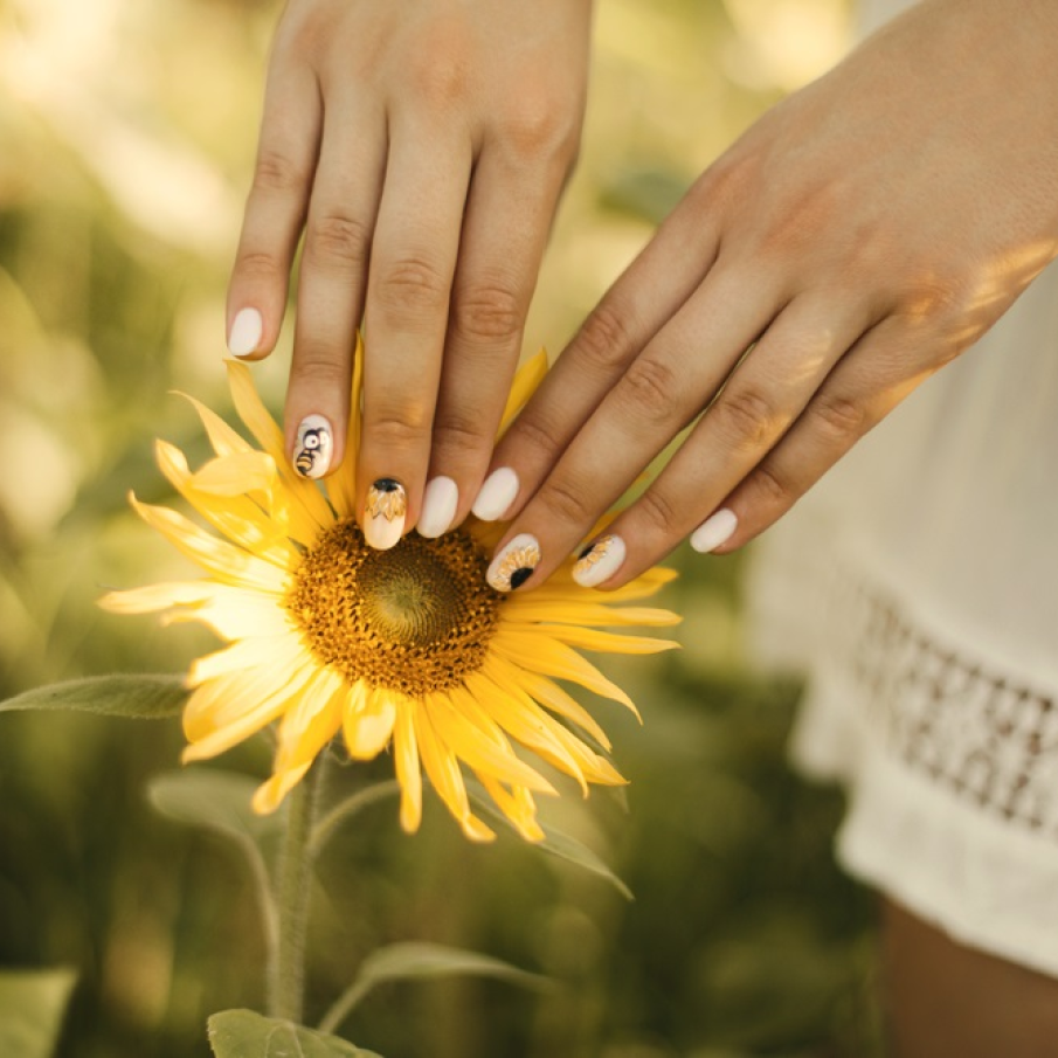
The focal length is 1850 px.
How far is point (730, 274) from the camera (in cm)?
43.1
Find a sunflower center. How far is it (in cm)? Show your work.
Pixel: (396, 608)
Edges: (291, 589), (495, 627)
Size in the image = sqrt((495 - 291)**2 + (627 - 589)**2) = 208 px
Real size ~ 5.0 cm
Distance from the camera = focal length * real size / size in the image = 1850 * 5.0 / 208 = 44.5 cm
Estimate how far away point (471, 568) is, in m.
0.470
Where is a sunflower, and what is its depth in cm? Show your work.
Pixel: (377, 630)
Edges: (133, 504), (620, 775)
Size in the image = sqrt((620 - 133)**2 + (775 - 504)**2) = 557 px
Real size ~ 12.9 cm
Distance from the camera = focal length * real size / size in the image = 1850 * 12.9 / 557 = 42.8 cm
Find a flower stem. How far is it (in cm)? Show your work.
Pixel: (294, 905)
Edges: (284, 1017), (310, 769)
Size in the image = sqrt((310 - 284)**2 + (1017 - 769)**2) = 249 px
Real size ~ 5.6 cm
Distance from the camera = focal length * real size / size in the image = 1850 * 5.6 / 249 = 41.6 cm
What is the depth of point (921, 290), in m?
0.423
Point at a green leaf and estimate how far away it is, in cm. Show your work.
Pixel: (422, 969)
Edges: (324, 1016), (546, 979)
Size in the image = sqrt((546 - 324)**2 + (1016 - 979)**2) = 225 px
Real size ~ 5.5 cm
Distance from the camera = focal length * real size / size in the image = 1850 * 5.5 / 225 = 45.2 cm
